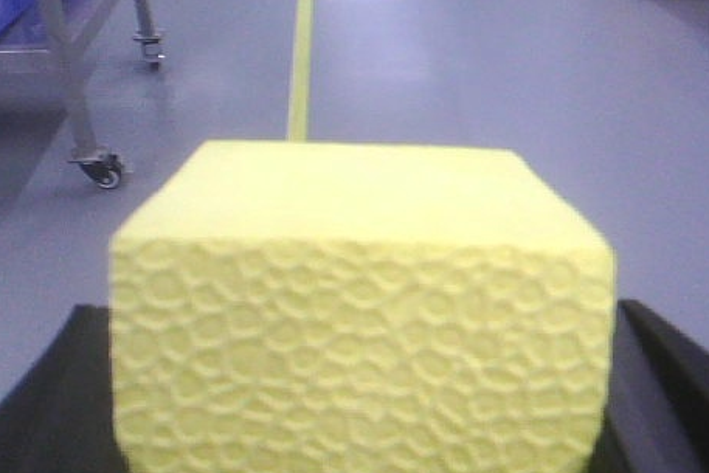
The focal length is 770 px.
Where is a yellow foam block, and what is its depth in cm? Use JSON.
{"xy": [360, 345], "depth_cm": 8.7}
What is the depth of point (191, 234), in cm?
8.4
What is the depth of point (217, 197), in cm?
9.5
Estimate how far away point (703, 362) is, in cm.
9.6
